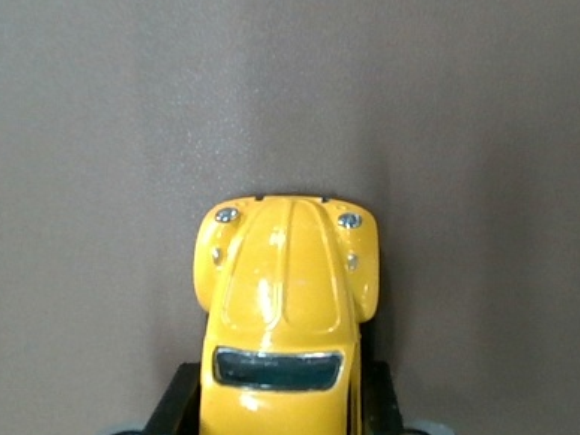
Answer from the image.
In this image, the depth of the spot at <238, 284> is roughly 0.13 metres.
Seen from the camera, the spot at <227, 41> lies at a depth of 0.15 metres.
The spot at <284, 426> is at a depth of 0.13 metres.
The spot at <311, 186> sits 0.16 metres from the camera.
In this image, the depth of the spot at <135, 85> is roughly 0.16 metres.
